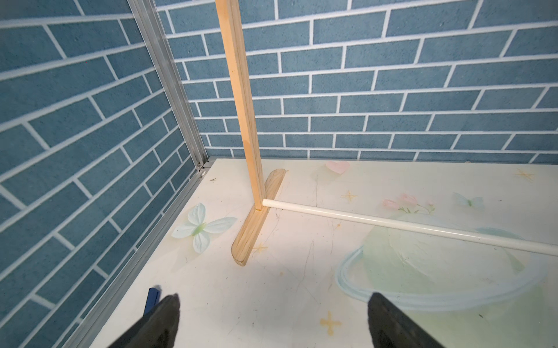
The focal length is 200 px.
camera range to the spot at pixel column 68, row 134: 27.9 cm
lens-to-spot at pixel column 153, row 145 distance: 42.2 cm
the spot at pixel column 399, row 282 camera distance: 25.7 cm
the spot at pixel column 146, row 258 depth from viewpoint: 32.9 cm
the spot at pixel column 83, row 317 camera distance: 30.7 cm
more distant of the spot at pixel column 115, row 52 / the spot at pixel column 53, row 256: the spot at pixel column 115, row 52
